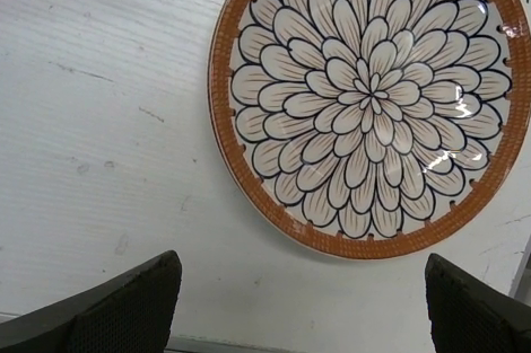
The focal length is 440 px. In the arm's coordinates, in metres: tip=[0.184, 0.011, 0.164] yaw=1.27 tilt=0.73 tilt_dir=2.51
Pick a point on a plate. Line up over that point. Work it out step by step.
Plate: at (371, 60)
Going straight down, the gripper lands at: (255, 204)
Offset right in the picture ≈ 0.078 m
Offset up in the picture ≈ 0.085 m
Picture right, in the arm's axes = (cos(yaw), sin(yaw)) = (cos(1.27), sin(1.27)) = (0.296, 0.955)
Picture up, in the arm's axes = (-sin(yaw), cos(yaw)) = (-0.955, 0.296)
Move = offset right * picture right + offset up * picture up = 0.078 * (0.296, 0.955) + 0.085 * (-0.955, 0.296) = (-0.058, 0.100) m
New position = tip + move = (0.184, 0.011) + (-0.058, 0.100) = (0.126, 0.111) m
Distance to move = sqrt((-0.058)^2 + 0.100^2) = 0.116 m
Lined up before the move (within 0.02 m)? 0.116 >= 0.02, so no
